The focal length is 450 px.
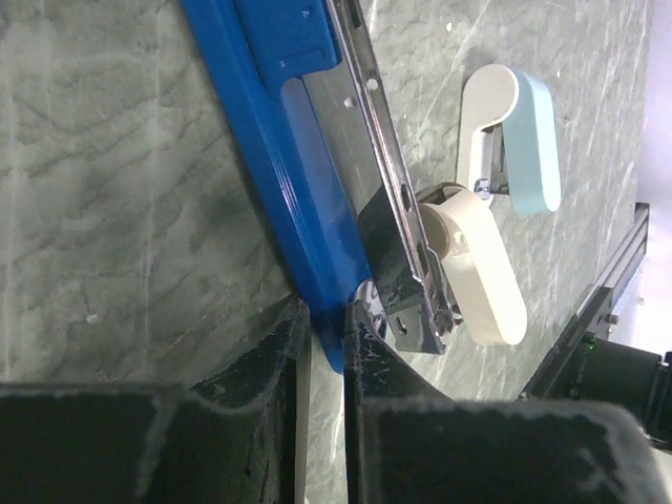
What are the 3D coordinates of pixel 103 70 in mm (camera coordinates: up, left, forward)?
(40, 51, 100)

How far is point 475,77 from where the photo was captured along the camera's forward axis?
20.1cm

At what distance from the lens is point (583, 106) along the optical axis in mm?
330

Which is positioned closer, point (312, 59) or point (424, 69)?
point (312, 59)

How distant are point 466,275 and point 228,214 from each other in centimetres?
9.1

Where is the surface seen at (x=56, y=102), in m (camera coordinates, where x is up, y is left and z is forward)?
(0.031, 0.058, 0.095)

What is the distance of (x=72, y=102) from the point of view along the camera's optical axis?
0.318ft

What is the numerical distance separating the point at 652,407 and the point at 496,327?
0.863 ft

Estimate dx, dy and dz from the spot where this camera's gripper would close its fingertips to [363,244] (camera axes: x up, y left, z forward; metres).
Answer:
(0.021, -0.010, -0.010)

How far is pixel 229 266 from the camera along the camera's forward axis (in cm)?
13.2

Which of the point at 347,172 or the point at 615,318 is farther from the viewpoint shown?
the point at 615,318

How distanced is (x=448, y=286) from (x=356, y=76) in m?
0.092

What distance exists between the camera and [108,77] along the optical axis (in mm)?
101

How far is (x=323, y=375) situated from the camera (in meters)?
0.167

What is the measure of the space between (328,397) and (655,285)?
619 mm

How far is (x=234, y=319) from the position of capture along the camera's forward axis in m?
0.136

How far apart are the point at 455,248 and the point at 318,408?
0.256 ft

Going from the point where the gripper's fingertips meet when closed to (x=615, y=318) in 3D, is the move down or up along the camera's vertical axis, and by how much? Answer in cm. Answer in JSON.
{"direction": "down", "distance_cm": 5.1}

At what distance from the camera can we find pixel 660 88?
504 millimetres

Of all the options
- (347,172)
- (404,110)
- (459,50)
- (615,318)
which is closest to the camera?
(347,172)

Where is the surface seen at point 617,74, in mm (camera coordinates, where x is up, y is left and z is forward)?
(154, -245, 382)

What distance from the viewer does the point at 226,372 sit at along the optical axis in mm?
87

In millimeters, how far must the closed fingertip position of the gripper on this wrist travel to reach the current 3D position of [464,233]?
56

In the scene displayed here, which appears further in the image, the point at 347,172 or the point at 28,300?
the point at 347,172

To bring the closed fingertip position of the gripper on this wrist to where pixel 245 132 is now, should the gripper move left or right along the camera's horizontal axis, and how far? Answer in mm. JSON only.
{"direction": "left", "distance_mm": 22}

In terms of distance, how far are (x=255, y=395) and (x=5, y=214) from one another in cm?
6.4

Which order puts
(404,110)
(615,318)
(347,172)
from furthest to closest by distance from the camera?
(615,318) > (404,110) > (347,172)
